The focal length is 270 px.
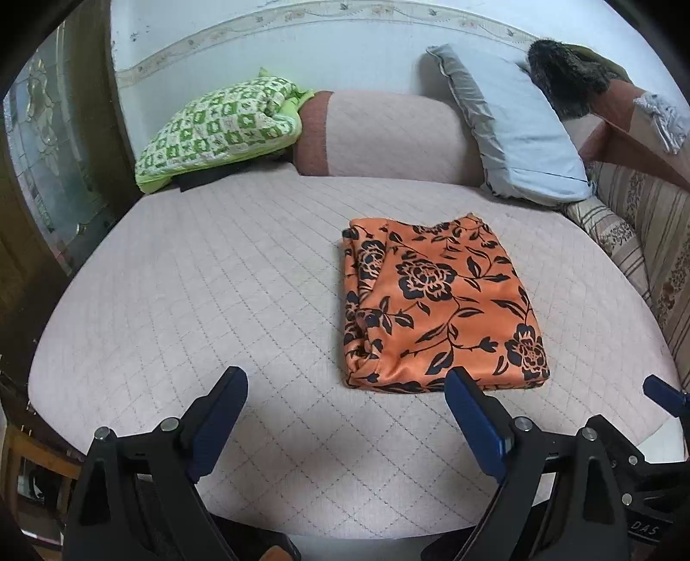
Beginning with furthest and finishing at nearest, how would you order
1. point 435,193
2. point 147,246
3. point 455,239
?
point 435,193 → point 147,246 → point 455,239

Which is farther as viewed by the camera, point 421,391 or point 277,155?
point 277,155

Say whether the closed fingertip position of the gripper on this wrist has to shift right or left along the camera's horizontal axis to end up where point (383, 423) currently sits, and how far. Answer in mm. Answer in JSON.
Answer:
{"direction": "right", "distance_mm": 36}

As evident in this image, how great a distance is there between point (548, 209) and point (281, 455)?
2.638 ft

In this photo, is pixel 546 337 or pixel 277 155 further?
pixel 277 155

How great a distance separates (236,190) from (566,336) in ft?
2.396

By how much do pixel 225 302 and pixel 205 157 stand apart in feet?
1.462

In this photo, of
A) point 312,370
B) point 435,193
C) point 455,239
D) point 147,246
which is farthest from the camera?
point 435,193

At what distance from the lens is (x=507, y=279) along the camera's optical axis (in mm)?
281

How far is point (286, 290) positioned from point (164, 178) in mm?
586

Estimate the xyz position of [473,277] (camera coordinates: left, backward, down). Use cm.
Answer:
(-15.3, -28.8, -2.2)

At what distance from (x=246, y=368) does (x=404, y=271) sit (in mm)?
207

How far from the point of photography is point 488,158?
50.7 centimetres

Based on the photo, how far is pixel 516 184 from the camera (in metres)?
0.473

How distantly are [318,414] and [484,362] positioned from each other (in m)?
0.166

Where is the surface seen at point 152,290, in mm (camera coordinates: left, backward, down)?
(324, -358, -9)

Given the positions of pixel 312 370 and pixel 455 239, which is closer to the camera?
pixel 312 370

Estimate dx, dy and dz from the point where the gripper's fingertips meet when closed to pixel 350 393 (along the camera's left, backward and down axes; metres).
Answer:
(-0.006, -0.121, 0.063)

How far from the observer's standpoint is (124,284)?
1.218 feet

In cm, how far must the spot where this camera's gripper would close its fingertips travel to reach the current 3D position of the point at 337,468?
14.0

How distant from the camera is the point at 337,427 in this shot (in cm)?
22.8

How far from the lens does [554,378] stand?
23.8cm

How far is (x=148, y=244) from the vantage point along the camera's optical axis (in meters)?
0.453

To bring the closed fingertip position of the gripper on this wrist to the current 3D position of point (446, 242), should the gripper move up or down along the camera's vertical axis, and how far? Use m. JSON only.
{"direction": "up", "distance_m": 0.107}

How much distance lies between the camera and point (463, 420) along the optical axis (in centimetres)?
8.8

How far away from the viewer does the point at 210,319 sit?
1.048 feet

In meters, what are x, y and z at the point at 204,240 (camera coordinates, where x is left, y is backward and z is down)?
(0.268, -0.447, -0.105)
